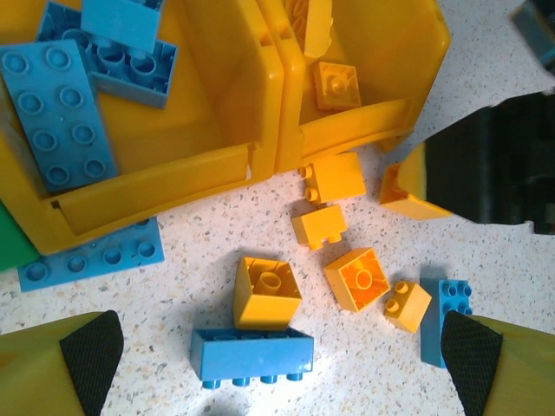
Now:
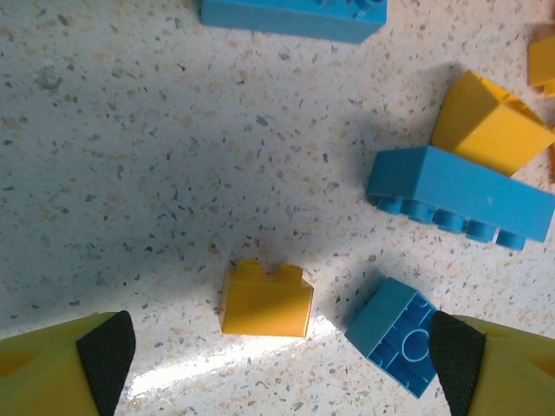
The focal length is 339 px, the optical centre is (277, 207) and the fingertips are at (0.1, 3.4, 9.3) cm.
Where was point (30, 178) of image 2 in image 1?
out of view
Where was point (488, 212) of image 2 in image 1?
[264, 368]
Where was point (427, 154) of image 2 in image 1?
[205, 349]
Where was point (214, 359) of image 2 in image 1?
out of view
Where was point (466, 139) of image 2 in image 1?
[243, 315]
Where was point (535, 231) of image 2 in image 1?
[303, 366]
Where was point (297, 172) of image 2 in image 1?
[131, 366]
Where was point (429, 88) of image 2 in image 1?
[223, 271]
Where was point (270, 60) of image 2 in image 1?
[92, 295]
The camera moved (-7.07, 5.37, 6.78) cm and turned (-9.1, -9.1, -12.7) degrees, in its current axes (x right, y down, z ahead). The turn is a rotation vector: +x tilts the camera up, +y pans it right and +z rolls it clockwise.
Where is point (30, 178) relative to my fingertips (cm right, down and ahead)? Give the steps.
In image 1: out of view, so can't triangulate
Estimated depth: about 11.1 cm
Right of the camera = (x - centre x) * depth / focal length = (30 - 277) * 11.1 / 339 = -8.1 cm
Down from the camera = (y - centre y) * depth / focal length = (178 - 207) * 11.1 / 339 = -0.9 cm
From the fingertips = (right, down, depth) - fingertips = (-8.1, -0.9, 11.1) - (0.1, 3.4, 9.3) = (-8.2, -4.3, 1.8) cm
If I closed now, would that point be between the fingertips? no
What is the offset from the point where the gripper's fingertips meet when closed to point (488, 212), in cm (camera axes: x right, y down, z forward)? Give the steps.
In image 1: (264, 368)
Lens distortion: small
Corrected for the turn = (264, 368) rotated by (9.1, 9.1, 12.7) degrees = (289, 306)
Parallax in x = 289 - 488 = -199 px
Pixels from centre = 289 - 277 = 12 px
Depth = (focal length * move right - pixels from centre * move ahead) / parallax = (339 * (-7.07) - 12 * 6.78) / (-199) = (-2396.73 - 81.36) / (-199) = -2478.09 / (-199) = 12.5 cm
Right of the camera = (x - centre x) * depth / focal length = (488 - 277) * 12.5 / 339 = 7.8 cm
Down from the camera = (y - centre y) * depth / focal length = (212 - 207) * 12.5 / 339 = 0.2 cm
From the fingertips = (right, down, depth) - fingertips = (7.8, 0.2, 12.5) - (0.1, 3.4, 9.3) = (7.7, -3.2, 3.2) cm
If I closed now, would that point be between the fingertips? no
